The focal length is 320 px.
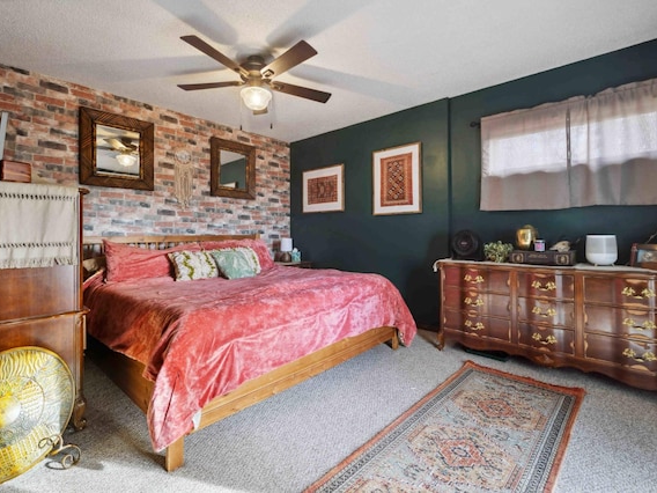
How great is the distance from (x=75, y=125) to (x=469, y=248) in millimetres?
4303

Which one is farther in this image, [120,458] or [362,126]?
[362,126]

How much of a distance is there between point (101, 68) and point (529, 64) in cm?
404

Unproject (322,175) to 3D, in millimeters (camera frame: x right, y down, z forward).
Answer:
(-105, -1132, 5050)

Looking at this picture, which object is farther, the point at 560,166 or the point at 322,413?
the point at 560,166

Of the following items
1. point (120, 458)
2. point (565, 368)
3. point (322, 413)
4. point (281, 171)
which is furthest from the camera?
point (281, 171)

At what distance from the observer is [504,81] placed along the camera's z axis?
337 cm

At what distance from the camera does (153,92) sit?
138 inches

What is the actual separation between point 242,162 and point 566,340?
14.5 ft

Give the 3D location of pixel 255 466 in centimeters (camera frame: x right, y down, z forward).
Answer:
(-38, 113, 163)

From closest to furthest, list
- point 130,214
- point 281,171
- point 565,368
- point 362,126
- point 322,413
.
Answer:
point 322,413 → point 565,368 → point 130,214 → point 362,126 → point 281,171

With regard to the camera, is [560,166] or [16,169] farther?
[560,166]

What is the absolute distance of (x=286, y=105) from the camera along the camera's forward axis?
12.9 ft

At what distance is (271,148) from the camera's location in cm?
522

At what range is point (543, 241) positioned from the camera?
2.99 metres

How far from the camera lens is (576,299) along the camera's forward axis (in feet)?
8.36

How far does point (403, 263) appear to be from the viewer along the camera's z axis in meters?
4.20

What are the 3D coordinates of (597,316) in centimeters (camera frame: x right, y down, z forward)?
(207, 54, 247)

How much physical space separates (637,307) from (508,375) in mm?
1031

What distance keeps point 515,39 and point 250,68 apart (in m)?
2.19

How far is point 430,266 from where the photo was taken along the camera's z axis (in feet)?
13.0

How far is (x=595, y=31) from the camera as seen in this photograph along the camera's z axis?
2521mm

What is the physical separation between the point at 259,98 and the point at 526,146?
266 cm
